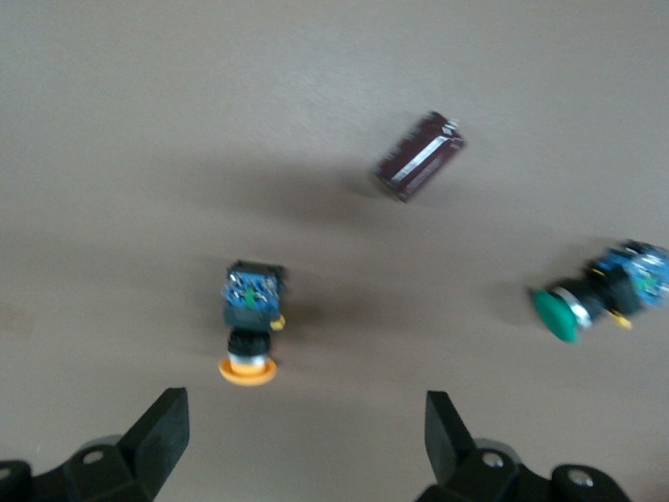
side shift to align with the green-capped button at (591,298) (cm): 18 to the right
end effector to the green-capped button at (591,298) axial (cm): 10
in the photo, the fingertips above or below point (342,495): above
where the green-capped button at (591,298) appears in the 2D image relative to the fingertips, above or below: above
